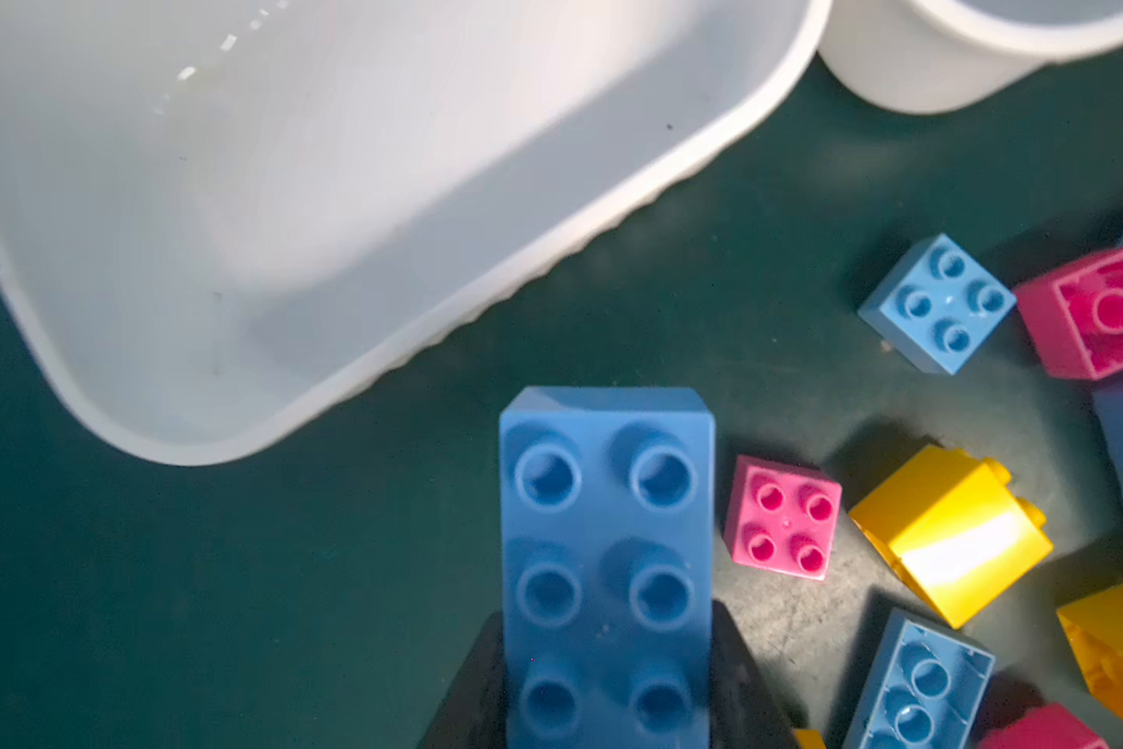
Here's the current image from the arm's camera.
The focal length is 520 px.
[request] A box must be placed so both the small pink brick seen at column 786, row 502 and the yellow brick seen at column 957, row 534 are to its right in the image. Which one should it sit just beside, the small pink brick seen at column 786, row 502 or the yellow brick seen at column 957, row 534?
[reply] the small pink brick
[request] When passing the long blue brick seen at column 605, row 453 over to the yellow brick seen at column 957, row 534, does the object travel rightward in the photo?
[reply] yes
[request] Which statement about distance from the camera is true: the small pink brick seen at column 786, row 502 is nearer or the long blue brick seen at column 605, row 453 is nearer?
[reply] the long blue brick is nearer
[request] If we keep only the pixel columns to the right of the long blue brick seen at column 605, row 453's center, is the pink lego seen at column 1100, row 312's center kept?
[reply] yes
